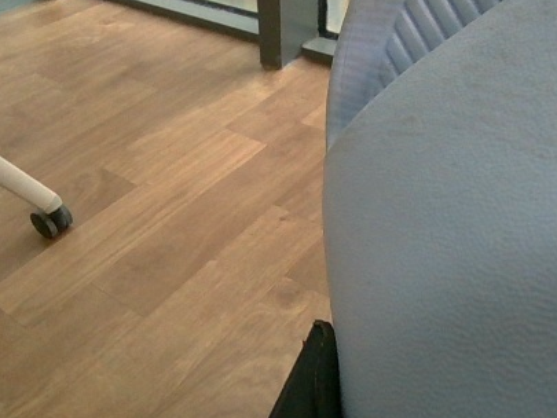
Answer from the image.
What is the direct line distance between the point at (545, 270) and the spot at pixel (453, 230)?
approx. 0.5 inches
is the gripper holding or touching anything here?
A black finger-like part meets the edge of the large grey-blue object at the bottom, but I can't tell if it's actually gripping it.
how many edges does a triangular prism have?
A triangular prism has 9 edges.
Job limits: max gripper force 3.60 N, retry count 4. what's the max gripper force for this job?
The max gripper force is 3.60 N.
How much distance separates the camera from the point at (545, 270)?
approx. 2.5 inches
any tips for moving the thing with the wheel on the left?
Push it slowly and keep it steady, since the caster can roll or swivel unexpectedly.
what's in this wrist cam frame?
A wood-look floor with a caster-tipped leg at the left, a dark frame along the top, and a big smooth grey-blue object filling the right side.
